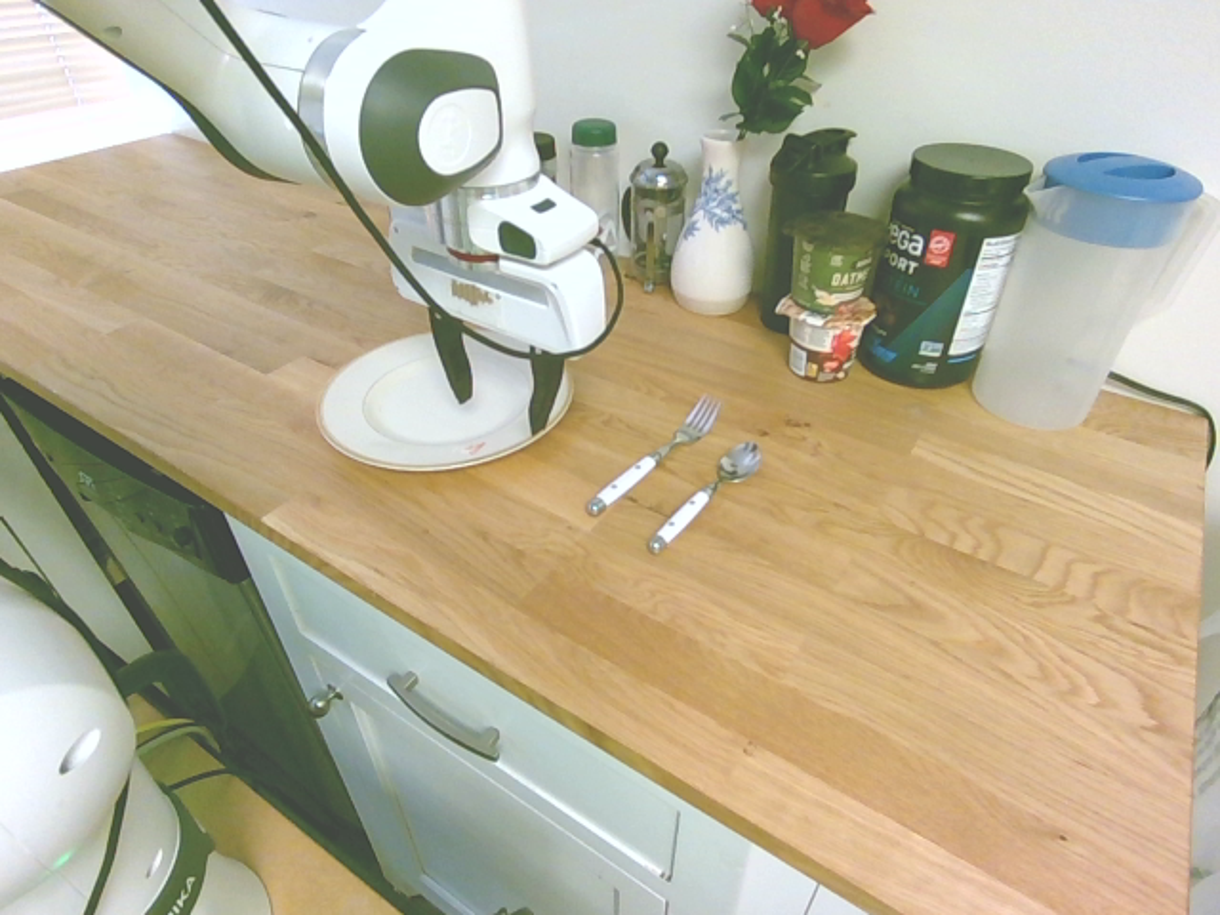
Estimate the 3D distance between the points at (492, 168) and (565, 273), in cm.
8.4
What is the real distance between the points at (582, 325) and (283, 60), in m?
0.245
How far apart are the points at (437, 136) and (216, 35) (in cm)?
13.7
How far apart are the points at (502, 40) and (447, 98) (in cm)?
7.8
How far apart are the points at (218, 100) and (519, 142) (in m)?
0.183
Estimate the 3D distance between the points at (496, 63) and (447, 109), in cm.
7.0
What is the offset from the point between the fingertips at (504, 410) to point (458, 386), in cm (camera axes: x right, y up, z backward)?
-4.2, 2.3, 0.0
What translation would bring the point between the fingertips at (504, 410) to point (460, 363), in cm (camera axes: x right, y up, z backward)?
-3.7, 4.2, 1.2
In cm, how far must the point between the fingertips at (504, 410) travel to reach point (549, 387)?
7.1
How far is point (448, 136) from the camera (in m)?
0.427
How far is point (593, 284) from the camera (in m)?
0.549
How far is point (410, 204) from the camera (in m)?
0.443
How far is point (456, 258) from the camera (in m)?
0.561
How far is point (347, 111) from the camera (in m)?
0.402
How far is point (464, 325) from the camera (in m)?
0.651
